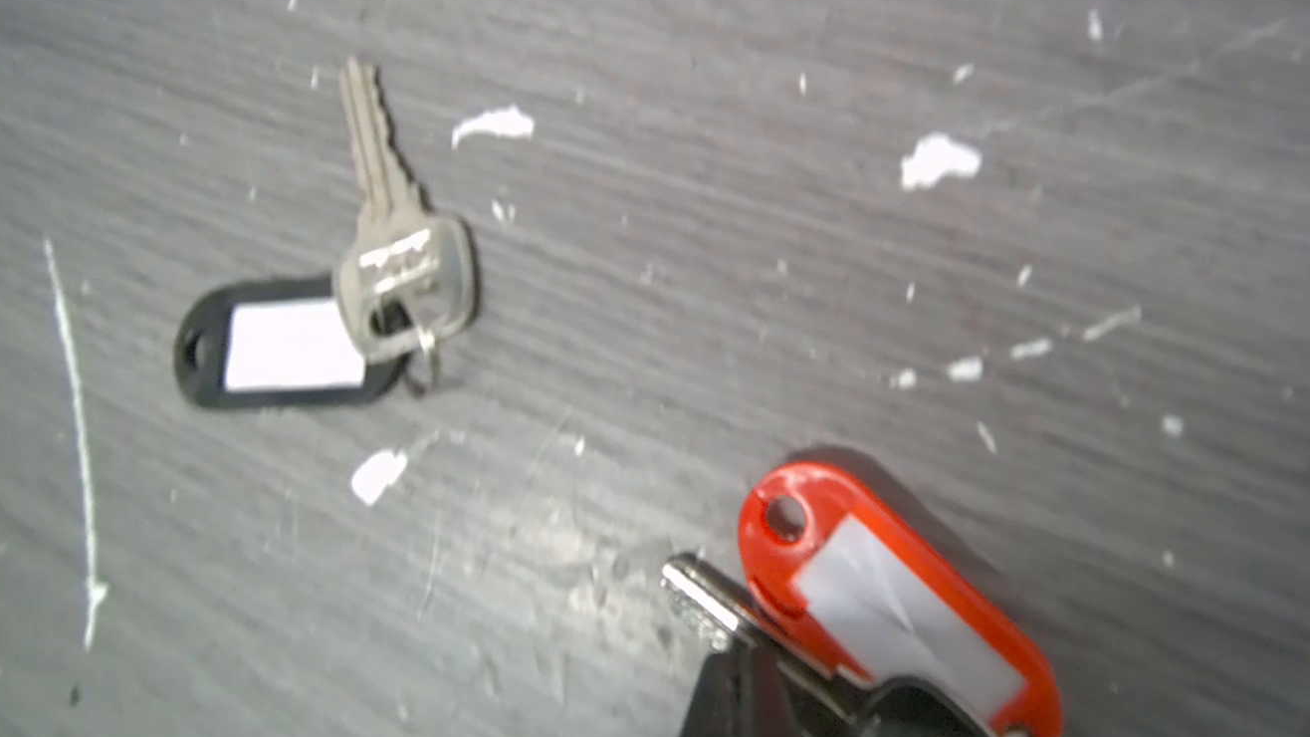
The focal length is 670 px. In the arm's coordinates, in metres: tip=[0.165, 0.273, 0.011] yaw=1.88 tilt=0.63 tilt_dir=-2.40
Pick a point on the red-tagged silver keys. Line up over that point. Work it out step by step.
Red-tagged silver keys: at (893, 610)
Spot straight below the gripper: (758, 678)
Offset right in the image ≈ 0.021 m
Offset up in the image ≈ 0.012 m
Image right, in the arm's axes = (cos(yaw), sin(yaw)) = (cos(1.88), sin(1.88)) = (-0.304, 0.953)
Image up, in the arm's axes = (-sin(yaw), cos(yaw)) = (-0.953, -0.304)
Move = offset right · image right + offset up · image up = 0.021 · (-0.304, 0.953) + 0.012 · (-0.953, -0.304) = (-0.018, 0.016) m
Goal = tip + move = (0.165, 0.273) + (-0.018, 0.016) = (0.147, 0.289) m
Length of the move = √((-0.018)² + 0.016²) = 0.024 m
Lined up to begin with (within 0.02 m)? 0.024 ≥ 0.02, so no
